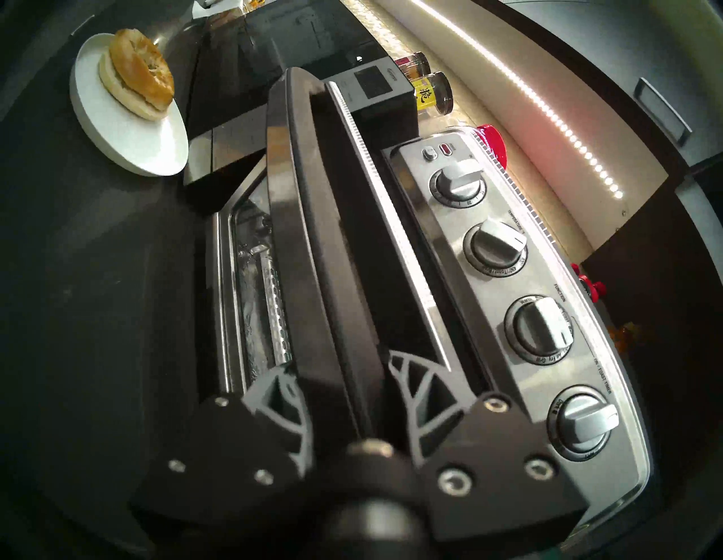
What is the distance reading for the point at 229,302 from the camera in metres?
0.241

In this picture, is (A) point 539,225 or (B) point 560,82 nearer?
(A) point 539,225

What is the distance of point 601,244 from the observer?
50.0 centimetres

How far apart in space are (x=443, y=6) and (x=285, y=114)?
0.849m

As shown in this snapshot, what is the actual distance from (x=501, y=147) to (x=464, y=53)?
37.3 cm

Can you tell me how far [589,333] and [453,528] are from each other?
200 millimetres

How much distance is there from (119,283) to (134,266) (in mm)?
27

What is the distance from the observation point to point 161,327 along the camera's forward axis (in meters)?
0.229

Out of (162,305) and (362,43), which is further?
(362,43)

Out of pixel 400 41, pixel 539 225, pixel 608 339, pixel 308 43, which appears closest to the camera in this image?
pixel 608 339

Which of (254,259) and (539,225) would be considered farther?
(254,259)

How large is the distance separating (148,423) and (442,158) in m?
0.339

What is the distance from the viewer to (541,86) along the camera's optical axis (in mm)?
462

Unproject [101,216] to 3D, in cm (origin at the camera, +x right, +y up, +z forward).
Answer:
(-21.5, 4.8, 19.6)

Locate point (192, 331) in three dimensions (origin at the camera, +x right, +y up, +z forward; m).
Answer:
(-0.168, -0.059, 0.265)

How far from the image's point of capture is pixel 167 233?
0.903 feet

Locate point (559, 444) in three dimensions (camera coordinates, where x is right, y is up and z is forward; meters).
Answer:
(0.128, -0.109, 0.147)

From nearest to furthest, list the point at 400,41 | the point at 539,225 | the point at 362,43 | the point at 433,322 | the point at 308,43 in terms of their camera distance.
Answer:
the point at 433,322
the point at 539,225
the point at 362,43
the point at 308,43
the point at 400,41

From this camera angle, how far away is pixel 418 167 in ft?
0.842

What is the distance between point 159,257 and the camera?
0.253m

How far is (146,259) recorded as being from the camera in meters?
0.236

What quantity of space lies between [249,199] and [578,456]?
0.353 m

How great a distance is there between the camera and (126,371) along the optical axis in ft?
0.582
